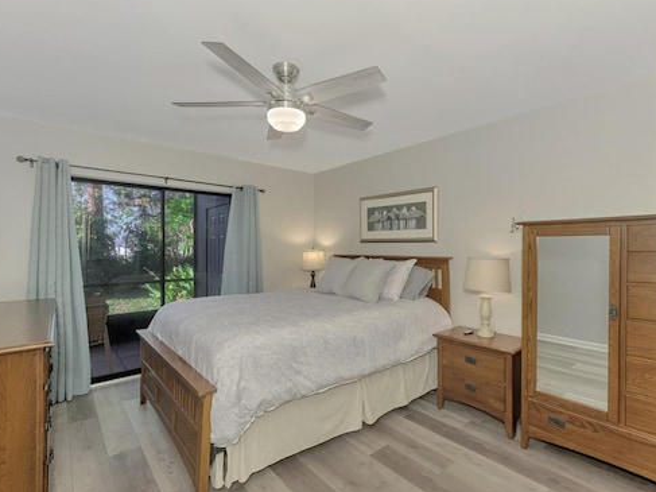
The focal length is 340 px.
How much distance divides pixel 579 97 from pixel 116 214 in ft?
14.2

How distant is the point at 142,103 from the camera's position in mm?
2713

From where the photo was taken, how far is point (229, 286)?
163 inches

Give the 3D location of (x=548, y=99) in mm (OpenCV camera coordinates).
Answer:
(1660, -1101, 2462)

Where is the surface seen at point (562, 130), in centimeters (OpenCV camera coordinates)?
(180, -89, 251)

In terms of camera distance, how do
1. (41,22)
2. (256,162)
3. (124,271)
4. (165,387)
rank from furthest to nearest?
(256,162), (124,271), (165,387), (41,22)

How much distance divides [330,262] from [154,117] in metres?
2.21

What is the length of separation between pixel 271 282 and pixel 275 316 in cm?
218

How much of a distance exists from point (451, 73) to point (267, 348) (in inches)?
80.8

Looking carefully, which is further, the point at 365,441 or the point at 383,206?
the point at 383,206

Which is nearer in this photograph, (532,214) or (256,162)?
(532,214)

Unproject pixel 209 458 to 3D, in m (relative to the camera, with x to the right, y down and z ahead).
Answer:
(-0.63, 1.13, 1.87)

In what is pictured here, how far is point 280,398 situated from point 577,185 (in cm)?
255

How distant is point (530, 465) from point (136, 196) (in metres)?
4.18

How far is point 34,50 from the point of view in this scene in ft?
6.71

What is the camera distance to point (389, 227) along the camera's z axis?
390cm

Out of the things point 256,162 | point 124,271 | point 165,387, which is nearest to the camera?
point 165,387

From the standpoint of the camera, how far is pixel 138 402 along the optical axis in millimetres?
3089

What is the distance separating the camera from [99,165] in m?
3.45

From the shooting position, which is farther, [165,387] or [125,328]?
[125,328]

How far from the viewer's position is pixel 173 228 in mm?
4015

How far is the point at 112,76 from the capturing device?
7.56 ft

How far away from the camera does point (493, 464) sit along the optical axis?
2.11 m
